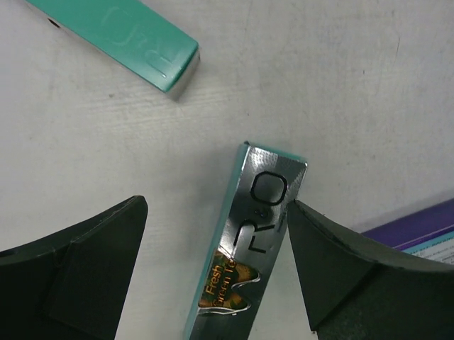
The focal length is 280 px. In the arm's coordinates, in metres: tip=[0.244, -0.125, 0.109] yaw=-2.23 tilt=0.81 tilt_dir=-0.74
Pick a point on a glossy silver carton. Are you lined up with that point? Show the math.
Glossy silver carton: pixel (268, 175)
Spot straight below the gripper: (212, 184)
Error right in the image ~ 0.039 m
Error up in the image ~ 0.011 m
Image right, in the arm's axes = (cos(yaw), sin(yaw)) = (cos(-2.23), sin(-2.23)) = (-0.612, -0.790)
Image up, in the arm's axes = (-sin(yaw), cos(yaw)) = (0.790, -0.612)
Move = error right * image right + error up * image up = 0.039 * (-0.612, -0.790) + 0.011 * (0.790, -0.612) = (-0.015, -0.038) m
New position = tip + move = (0.244, -0.125) + (-0.015, -0.038) = (0.229, -0.163) m
Length of the move = sqrt((-0.015)**2 + (-0.038)**2) = 0.041 m
Lined up (within 0.02 m)? 0.041 >= 0.02, so no
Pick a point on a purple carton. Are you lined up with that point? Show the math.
Purple carton: pixel (423, 234)
Spot straight below the gripper: (212, 184)
Error right in the image ~ 0.170 m
Error up in the image ~ -0.037 m
Image right, in the arm's axes = (cos(yaw), sin(yaw)) = (cos(-2.23), sin(-2.23)) = (-0.612, -0.790)
Image up, in the arm's axes = (-sin(yaw), cos(yaw)) = (0.790, -0.612)
Move = error right * image right + error up * image up = 0.170 * (-0.612, -0.790) + (-0.037) * (0.790, -0.612) = (-0.133, -0.112) m
New position = tip + move = (0.244, -0.125) + (-0.133, -0.112) = (0.111, -0.237) m
Length of the move = sqrt((-0.133)**2 + (-0.112)**2) = 0.174 m
Lined up (within 0.02 m)? 0.174 >= 0.02, so no
